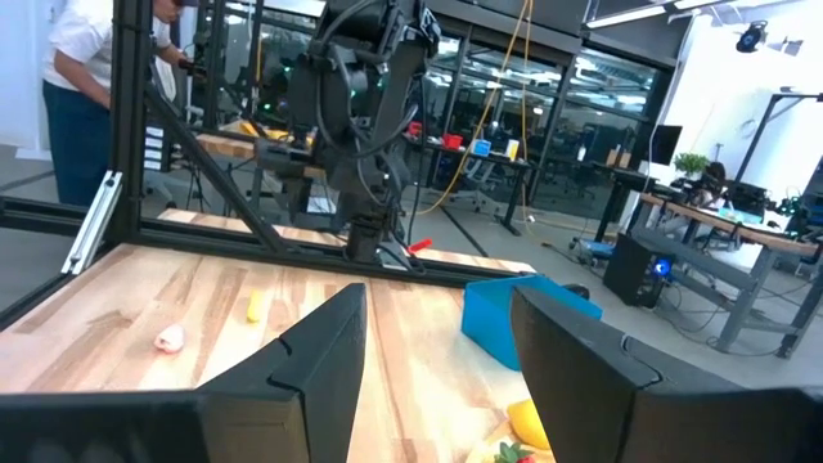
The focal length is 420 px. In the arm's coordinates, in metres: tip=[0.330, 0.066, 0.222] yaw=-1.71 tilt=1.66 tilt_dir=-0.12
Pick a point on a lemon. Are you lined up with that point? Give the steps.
Lemon: at (524, 417)
Going straight down, the gripper lands: below the image
Gap right in the image ≈ 0.148 m
Gap up in the image ≈ 0.242 m
Image right, in the arm's axes = (cos(yaw), sin(yaw)) = (cos(-1.71), sin(-1.71)) = (-0.139, -0.990)
Image up, in the arm's axes = (-sin(yaw), cos(yaw)) = (0.990, -0.139)
Move = gap right · image right + gap up · image up = 0.148 · (-0.139, -0.990) + 0.242 · (0.990, -0.139) = (0.219, -0.180) m
Goal = tip + move = (0.330, 0.066) + (0.219, -0.180) = (0.549, -0.114) m
Length of the move = √(0.219² + (-0.180)²) = 0.283 m
Lined up (within 0.02 m)? 0.283 ≥ 0.02, so no
